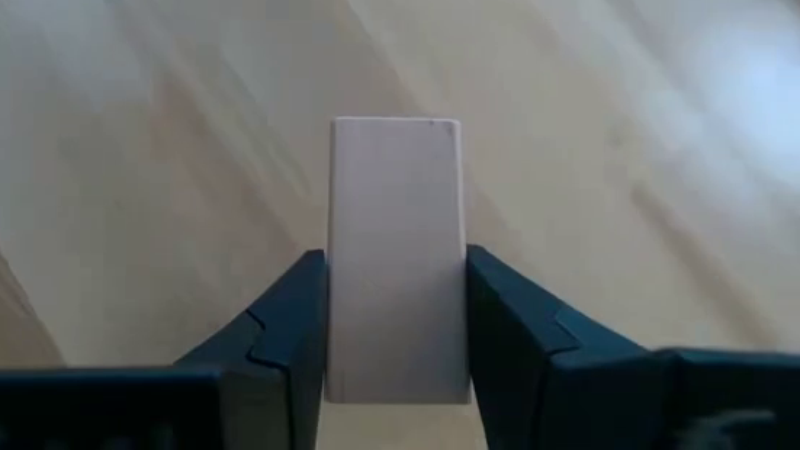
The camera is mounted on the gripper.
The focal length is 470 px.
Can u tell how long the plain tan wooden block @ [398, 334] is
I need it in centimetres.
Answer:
5.8 centimetres
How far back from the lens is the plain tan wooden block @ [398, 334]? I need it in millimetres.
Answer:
90 millimetres
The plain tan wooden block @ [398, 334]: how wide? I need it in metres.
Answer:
0.027 metres
